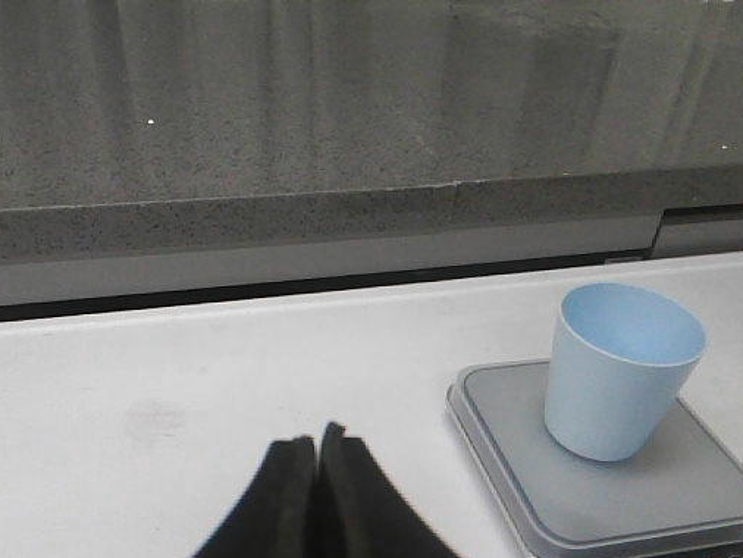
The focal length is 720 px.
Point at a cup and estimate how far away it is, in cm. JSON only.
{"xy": [615, 372], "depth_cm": 37.0}
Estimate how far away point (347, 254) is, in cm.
61.4
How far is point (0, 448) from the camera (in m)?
0.459
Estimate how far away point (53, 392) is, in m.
0.503
